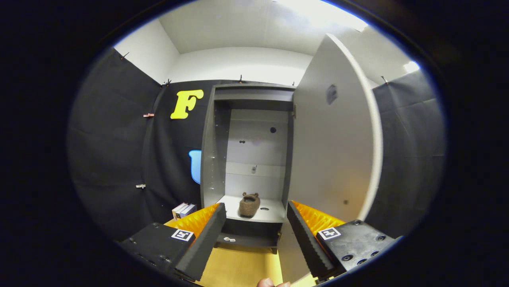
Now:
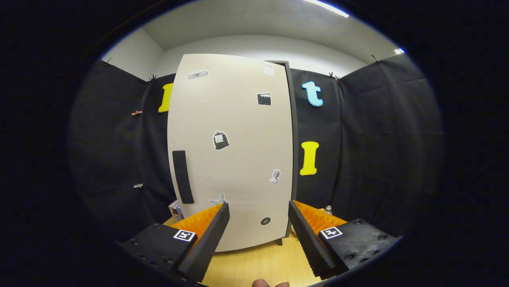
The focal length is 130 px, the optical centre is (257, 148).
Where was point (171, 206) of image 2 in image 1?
[174, 210]
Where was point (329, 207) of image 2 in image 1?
hidden
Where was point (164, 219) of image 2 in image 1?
[163, 220]
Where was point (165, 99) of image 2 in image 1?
[179, 107]
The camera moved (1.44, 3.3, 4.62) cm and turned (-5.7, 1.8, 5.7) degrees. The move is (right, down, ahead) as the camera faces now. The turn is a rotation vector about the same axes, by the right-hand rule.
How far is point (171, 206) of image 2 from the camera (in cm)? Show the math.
Match in image 1: (174, 210)
Lens distortion: too large to triangulate
Depth ≈ 50.1 cm
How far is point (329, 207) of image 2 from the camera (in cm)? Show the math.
Match in image 1: hidden, so can't triangulate
Depth ≈ 60.5 cm
